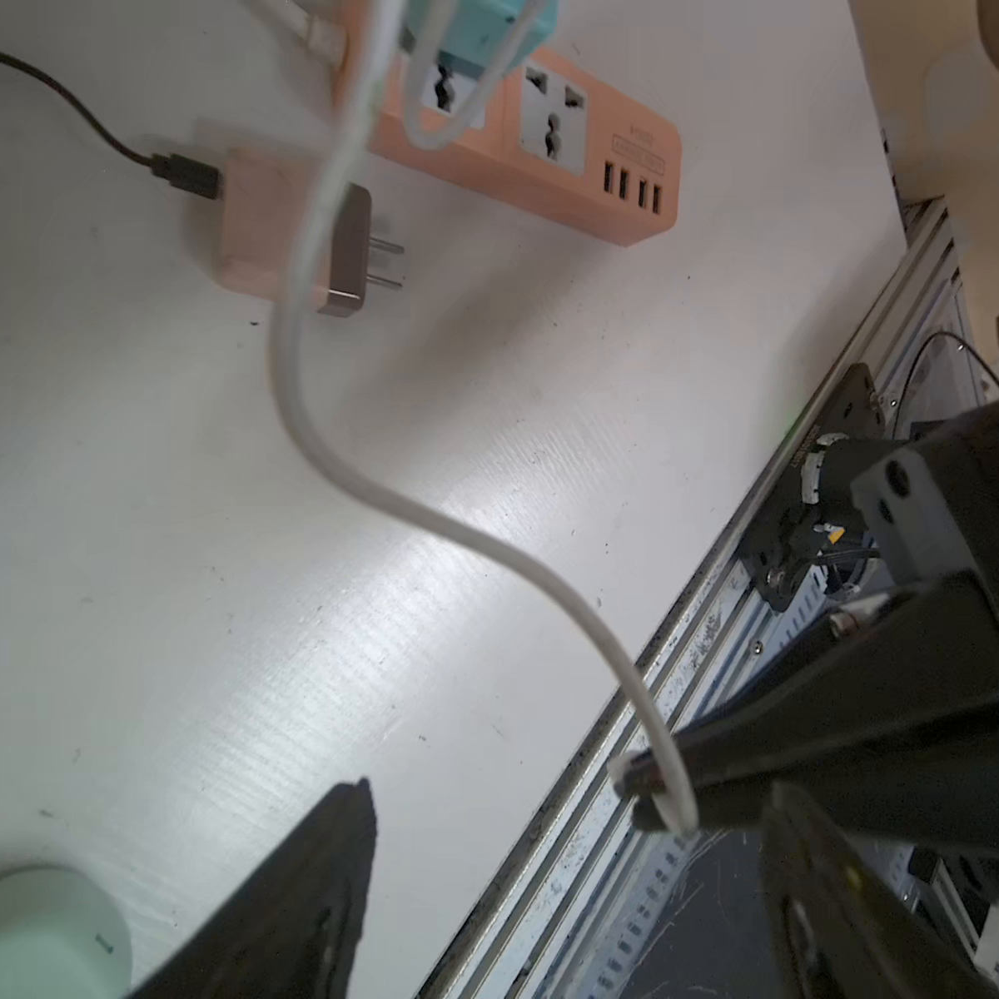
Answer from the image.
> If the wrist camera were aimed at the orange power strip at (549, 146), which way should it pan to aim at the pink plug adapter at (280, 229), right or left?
left
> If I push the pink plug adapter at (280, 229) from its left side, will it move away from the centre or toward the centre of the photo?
toward the centre
